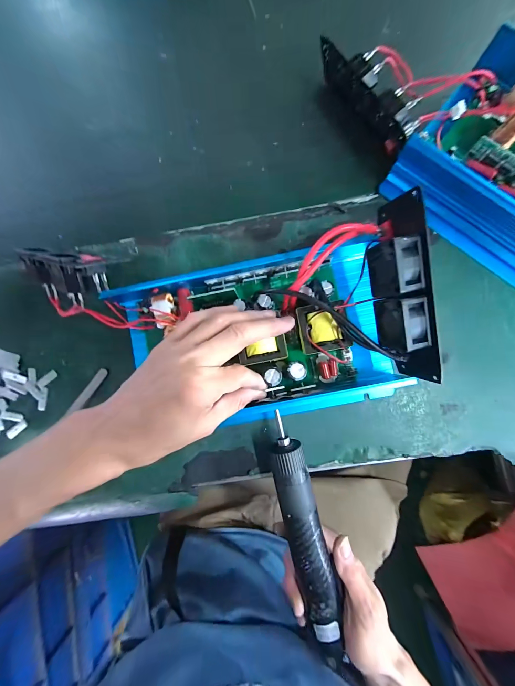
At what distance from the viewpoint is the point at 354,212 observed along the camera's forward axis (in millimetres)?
289

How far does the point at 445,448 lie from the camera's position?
0.271 metres

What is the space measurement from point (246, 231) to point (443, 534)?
3.567 ft

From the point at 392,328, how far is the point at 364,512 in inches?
14.53

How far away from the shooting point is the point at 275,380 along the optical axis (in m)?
0.236

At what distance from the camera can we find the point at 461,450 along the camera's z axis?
26.9cm

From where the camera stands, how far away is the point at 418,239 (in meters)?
0.180

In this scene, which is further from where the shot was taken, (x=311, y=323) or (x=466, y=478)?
(x=466, y=478)

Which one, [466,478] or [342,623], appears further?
[466,478]

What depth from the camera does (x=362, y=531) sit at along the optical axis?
0.418 meters

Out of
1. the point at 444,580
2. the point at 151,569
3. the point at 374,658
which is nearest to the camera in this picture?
the point at 374,658

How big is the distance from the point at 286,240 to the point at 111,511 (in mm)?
360

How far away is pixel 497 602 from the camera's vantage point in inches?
30.98

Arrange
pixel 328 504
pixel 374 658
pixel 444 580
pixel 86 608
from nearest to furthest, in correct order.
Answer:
pixel 374 658 → pixel 328 504 → pixel 86 608 → pixel 444 580

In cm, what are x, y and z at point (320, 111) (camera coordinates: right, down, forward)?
(7.3, -26.9, 30.5)

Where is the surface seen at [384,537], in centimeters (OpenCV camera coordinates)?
(20.4, 31.2, 42.1)

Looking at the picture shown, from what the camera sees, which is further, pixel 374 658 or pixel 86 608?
pixel 86 608

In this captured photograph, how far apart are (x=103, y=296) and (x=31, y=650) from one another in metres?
0.720

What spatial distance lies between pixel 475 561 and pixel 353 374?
1.073 meters

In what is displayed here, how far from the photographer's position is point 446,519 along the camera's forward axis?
82.2 centimetres

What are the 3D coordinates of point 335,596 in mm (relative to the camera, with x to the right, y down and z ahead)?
(72, 235, 244)

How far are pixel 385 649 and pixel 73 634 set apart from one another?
30.65 inches

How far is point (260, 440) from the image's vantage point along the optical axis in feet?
0.927
